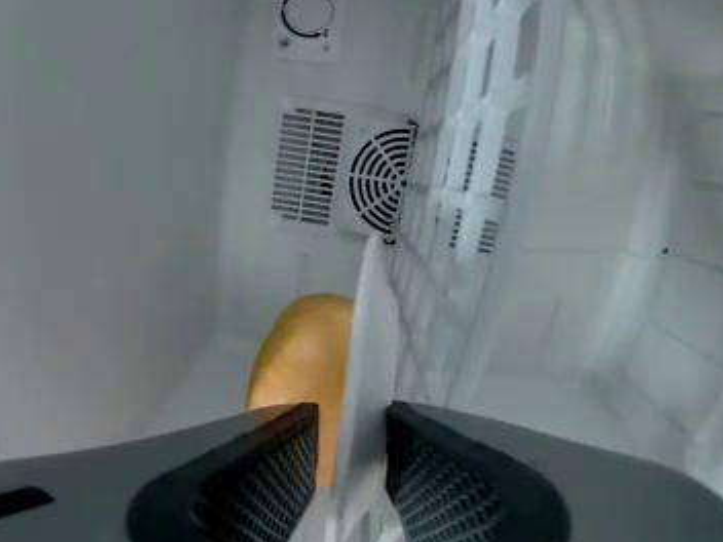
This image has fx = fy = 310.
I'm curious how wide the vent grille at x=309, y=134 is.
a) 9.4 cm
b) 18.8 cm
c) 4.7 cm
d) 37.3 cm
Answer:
c
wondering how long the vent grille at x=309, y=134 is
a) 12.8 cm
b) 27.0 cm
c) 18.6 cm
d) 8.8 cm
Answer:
d
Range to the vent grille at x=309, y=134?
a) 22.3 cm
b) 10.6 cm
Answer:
a
